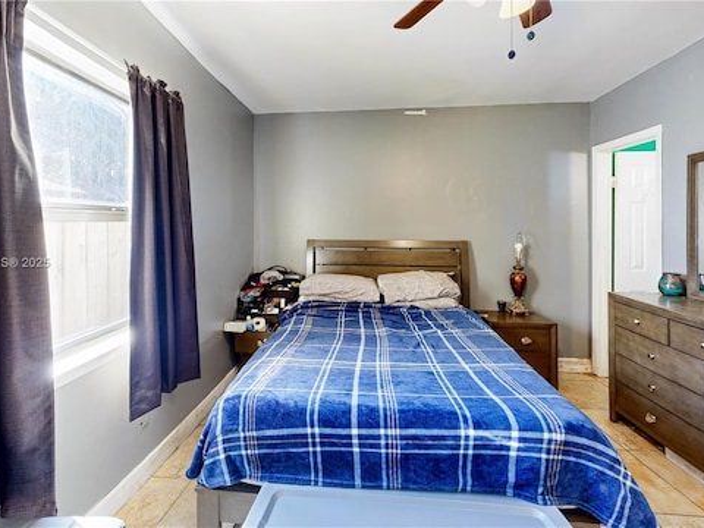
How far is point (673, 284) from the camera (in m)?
2.568
